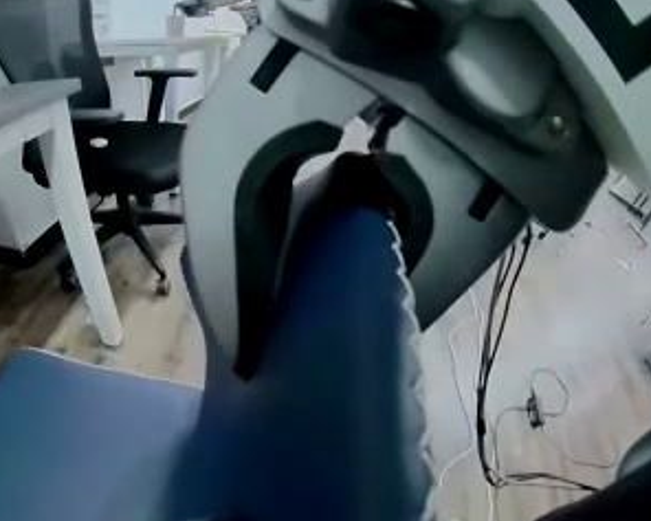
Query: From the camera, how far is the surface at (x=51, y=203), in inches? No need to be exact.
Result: 44
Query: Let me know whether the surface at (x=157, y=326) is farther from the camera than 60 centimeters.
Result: Yes
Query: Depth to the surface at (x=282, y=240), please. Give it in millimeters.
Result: 128
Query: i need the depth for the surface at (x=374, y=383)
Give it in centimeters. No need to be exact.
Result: 8
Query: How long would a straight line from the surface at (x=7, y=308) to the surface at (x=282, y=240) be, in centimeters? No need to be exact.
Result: 133
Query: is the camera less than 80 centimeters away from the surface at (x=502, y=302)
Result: No
